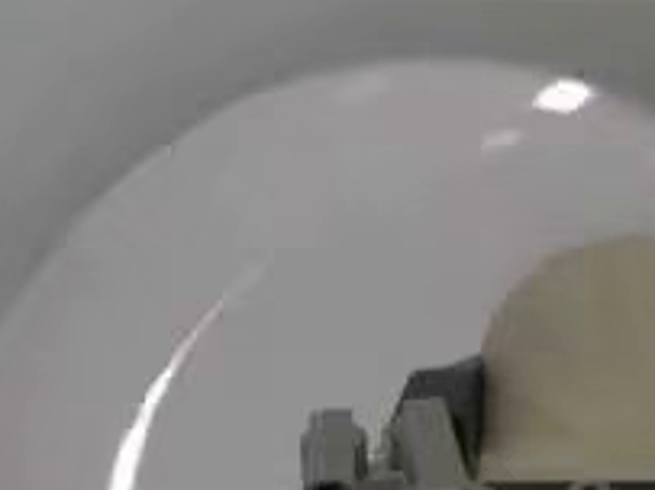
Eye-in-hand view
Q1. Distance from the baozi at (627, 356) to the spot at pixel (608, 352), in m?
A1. 0.004 metres

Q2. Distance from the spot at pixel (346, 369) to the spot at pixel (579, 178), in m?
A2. 0.107 metres

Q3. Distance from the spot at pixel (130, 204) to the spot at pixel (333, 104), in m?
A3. 0.071 metres

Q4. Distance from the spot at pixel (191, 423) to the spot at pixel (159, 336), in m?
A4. 0.033 metres

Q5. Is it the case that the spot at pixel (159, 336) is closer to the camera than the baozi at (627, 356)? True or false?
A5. False

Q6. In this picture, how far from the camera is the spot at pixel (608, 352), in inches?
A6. 8.7 inches

